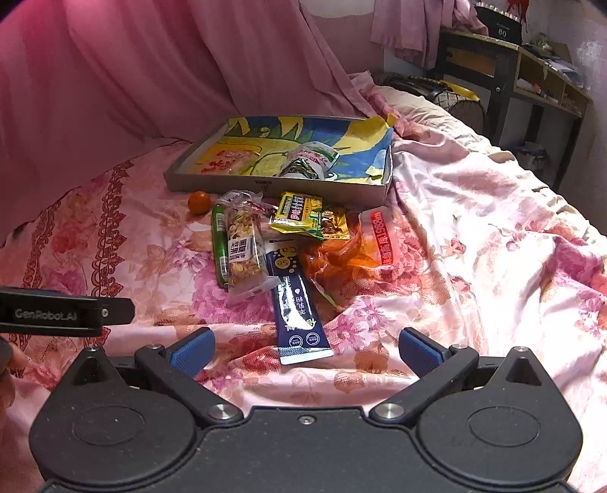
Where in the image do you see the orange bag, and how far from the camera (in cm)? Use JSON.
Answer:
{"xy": [342, 262], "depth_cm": 28.7}

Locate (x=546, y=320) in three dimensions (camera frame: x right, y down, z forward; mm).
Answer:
(298, 74, 252)

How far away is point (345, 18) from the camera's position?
25.58 inches

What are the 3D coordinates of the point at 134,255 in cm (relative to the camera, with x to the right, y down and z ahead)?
(-22.9, -0.7, 32.8)

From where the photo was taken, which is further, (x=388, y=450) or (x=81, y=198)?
(x=81, y=198)

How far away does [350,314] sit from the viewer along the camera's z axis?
26.5 cm

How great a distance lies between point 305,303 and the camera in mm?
276

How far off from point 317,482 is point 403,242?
13.30 inches

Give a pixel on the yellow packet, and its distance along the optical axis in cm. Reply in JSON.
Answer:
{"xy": [304, 214], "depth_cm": 32.8}

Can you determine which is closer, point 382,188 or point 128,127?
point 382,188

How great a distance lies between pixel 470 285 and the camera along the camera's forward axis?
291 mm

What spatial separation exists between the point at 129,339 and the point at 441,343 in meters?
0.312

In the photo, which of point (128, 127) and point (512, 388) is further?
point (128, 127)

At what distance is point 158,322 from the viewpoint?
256 mm

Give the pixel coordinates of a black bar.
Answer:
(65,313)

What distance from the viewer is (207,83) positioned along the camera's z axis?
1.958 feet

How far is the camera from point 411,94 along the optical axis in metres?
0.587

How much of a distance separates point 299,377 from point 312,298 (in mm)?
85

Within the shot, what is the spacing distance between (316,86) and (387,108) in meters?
0.211

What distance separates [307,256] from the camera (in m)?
0.296
